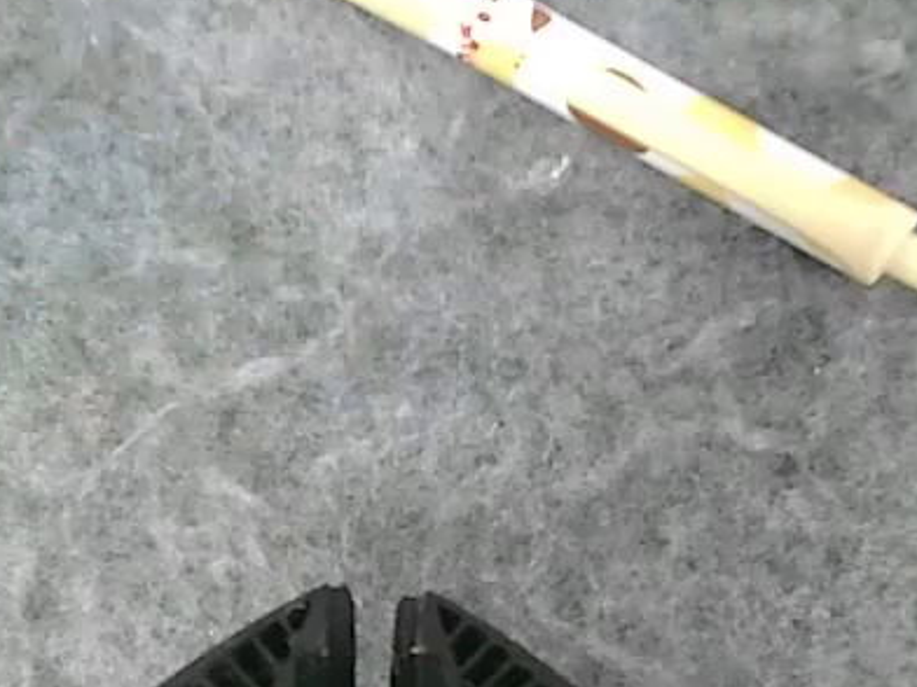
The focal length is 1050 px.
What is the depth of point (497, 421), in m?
0.14
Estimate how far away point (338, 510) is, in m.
0.14
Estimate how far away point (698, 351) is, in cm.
14.0
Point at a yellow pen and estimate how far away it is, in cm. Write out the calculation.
Position in the image: (583, 89)
Edge pixels: (559, 113), (600, 37)
Apparent size = sqrt((600 - 559)**2 + (113 - 37)**2) = 86 px
Actual size ~ 1.1 cm
Distance from the camera = focal length * actual size / apparent size = 1050 * 1.1 / 86 = 13.4 cm
